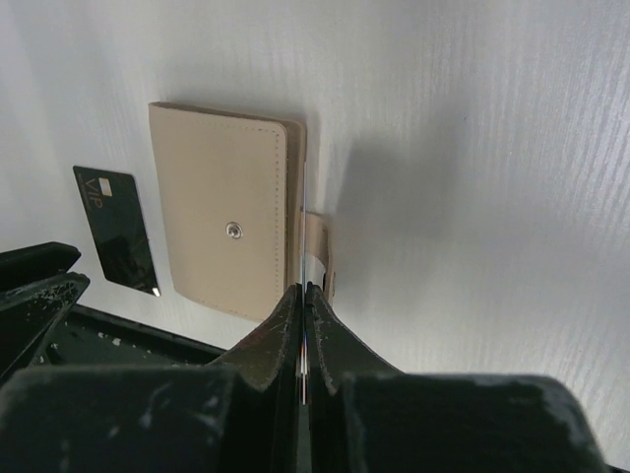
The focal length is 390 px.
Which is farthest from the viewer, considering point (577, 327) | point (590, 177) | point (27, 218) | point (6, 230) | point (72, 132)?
point (6, 230)

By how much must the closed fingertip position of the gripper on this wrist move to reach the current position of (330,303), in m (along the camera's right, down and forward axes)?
(0.011, 0.011, 0.044)

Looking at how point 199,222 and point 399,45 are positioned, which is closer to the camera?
point 399,45

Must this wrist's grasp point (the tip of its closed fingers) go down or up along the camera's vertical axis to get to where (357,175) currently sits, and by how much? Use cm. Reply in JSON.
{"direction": "up", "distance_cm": 4.7}

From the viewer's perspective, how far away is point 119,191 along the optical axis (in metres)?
0.230

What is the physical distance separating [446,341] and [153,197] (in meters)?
0.174

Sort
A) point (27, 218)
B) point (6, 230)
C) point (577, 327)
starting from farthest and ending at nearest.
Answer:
point (6, 230), point (27, 218), point (577, 327)

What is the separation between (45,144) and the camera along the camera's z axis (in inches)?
9.54

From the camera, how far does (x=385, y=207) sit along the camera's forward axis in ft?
0.531

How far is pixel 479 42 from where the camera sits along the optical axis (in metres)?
0.124

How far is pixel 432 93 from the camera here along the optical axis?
136 mm

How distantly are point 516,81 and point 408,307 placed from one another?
10.1cm

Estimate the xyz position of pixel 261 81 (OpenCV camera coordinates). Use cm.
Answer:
(-2.3, -6.7, 16.2)

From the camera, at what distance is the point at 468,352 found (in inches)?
6.87

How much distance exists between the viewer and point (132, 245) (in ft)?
0.812

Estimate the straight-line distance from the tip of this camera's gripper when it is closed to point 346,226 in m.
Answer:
0.040

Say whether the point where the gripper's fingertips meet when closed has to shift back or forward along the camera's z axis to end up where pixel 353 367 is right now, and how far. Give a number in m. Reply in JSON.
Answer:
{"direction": "back", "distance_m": 0.074}

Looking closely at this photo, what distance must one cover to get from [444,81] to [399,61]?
1.8 cm

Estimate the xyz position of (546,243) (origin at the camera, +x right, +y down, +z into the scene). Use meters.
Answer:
(0.085, 0.002, 0.141)

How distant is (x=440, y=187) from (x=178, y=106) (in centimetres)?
12.1

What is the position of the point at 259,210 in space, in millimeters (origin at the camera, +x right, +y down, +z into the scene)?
(-24, -13, 170)

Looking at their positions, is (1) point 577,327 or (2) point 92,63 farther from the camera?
(2) point 92,63

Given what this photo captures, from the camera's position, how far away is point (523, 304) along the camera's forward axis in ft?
0.506

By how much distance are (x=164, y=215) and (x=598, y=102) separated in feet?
0.627

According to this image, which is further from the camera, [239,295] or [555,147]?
[239,295]

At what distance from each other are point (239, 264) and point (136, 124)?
0.309 ft

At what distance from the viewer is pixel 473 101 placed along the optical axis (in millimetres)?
132
